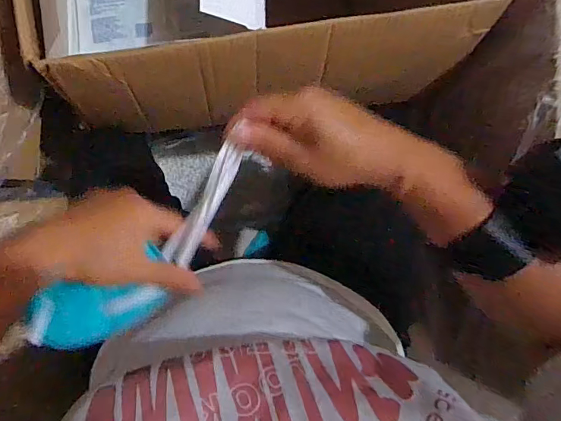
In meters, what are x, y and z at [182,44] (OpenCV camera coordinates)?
(-0.114, -0.190, 0.465)

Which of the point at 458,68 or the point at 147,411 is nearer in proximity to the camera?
the point at 147,411

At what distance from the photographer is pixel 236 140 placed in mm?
304

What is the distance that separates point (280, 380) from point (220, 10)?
1.259ft

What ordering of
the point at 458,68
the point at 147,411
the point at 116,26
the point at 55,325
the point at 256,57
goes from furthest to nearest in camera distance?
1. the point at 458,68
2. the point at 116,26
3. the point at 256,57
4. the point at 55,325
5. the point at 147,411

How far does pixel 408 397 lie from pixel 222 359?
11.7 centimetres

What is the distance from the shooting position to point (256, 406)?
0.875 ft

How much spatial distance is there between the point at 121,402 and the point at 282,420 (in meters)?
0.100

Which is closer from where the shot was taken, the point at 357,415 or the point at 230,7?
the point at 357,415

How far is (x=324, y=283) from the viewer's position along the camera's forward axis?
0.478m

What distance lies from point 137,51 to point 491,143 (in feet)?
1.462

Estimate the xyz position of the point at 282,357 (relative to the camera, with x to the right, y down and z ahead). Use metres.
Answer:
(-0.002, 0.099, 0.294)

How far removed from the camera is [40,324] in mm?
297

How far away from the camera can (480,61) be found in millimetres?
590

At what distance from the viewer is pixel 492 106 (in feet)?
1.887

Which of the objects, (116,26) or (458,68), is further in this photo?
(458,68)

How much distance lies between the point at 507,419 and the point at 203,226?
0.292m

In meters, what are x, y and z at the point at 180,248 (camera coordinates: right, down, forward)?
(-0.079, 0.029, 0.319)

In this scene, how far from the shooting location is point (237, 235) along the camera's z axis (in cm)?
103.8

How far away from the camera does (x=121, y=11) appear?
0.559 metres

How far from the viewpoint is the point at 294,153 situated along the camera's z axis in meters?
0.305

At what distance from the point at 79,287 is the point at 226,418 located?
0.476 ft

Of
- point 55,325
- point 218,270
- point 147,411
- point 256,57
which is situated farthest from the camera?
point 256,57
